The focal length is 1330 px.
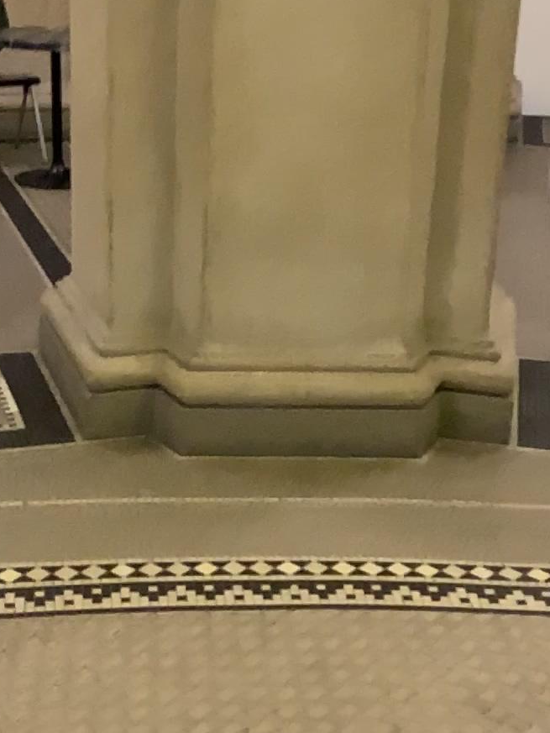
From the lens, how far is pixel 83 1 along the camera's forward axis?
3662 mm

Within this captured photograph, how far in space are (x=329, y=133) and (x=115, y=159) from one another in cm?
61

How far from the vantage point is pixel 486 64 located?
3.41 metres

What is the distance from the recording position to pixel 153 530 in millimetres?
3078

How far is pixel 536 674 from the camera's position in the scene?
2679mm

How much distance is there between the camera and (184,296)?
11.7ft

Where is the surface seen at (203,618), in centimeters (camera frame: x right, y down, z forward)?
(-15, 53, 283)

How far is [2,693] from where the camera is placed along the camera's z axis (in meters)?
2.53

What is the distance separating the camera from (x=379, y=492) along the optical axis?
11.0 ft

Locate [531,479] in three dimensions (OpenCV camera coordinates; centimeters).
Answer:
(67, 29, 353)

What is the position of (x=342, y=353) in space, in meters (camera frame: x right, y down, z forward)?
(0.18, -0.04, 3.60)

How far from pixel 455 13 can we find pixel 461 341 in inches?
36.3

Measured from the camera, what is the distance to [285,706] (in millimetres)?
2537

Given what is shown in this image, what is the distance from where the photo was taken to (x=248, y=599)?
9.53ft
